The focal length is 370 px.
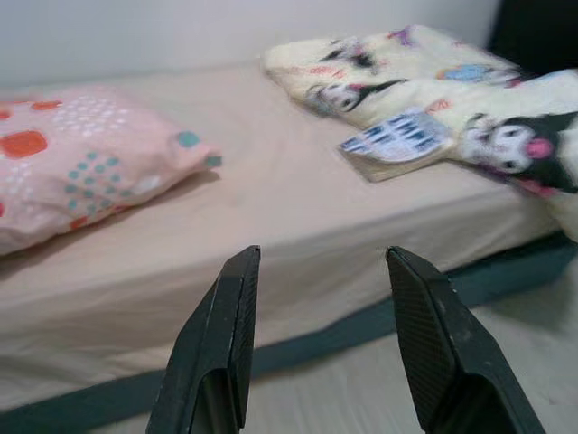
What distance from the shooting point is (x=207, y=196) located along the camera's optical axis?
0.70 metres

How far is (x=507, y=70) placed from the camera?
99.1 centimetres

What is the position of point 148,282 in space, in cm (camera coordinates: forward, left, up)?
(57.1, 22.2, -10.8)

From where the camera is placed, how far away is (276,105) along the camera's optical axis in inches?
38.53

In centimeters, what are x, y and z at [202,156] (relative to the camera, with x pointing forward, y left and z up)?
(67.7, 16.2, 10.4)

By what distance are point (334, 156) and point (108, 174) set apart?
44.4 cm

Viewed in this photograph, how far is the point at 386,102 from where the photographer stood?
82.7 cm

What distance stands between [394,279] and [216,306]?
0.05 m

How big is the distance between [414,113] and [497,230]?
0.978 ft

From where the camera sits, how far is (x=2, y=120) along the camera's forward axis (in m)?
0.58

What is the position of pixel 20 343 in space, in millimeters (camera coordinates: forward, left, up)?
(555, 411, -197)

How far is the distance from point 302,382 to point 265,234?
1.448 feet

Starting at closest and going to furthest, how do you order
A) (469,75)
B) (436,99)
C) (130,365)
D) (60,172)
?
(60,172) < (130,365) < (436,99) < (469,75)

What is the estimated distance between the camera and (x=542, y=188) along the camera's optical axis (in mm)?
676

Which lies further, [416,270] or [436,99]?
[436,99]

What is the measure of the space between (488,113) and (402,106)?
174 millimetres

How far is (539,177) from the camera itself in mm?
665

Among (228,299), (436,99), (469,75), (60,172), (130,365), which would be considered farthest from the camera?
(469,75)

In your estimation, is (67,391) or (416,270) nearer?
(416,270)

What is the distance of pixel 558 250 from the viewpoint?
905mm

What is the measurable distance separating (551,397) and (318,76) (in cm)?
94.6

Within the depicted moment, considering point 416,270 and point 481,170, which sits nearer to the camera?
point 416,270

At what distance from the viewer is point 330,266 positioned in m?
0.67
